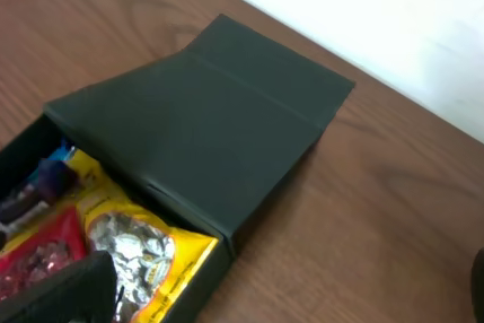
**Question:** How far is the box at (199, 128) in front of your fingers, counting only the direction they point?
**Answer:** Along the tool axis, the box at (199, 128) sits beyond the tool tip by 9.8 inches.

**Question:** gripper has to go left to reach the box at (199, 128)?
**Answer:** yes

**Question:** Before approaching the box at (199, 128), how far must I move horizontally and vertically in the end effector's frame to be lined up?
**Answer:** Aligning the claw with the box at (199, 128) in the gripper's frame takes 3.4 inches to the left and 2.3 inches down.

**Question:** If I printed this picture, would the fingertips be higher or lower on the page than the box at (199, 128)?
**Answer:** The fingertips are lower in the picture.

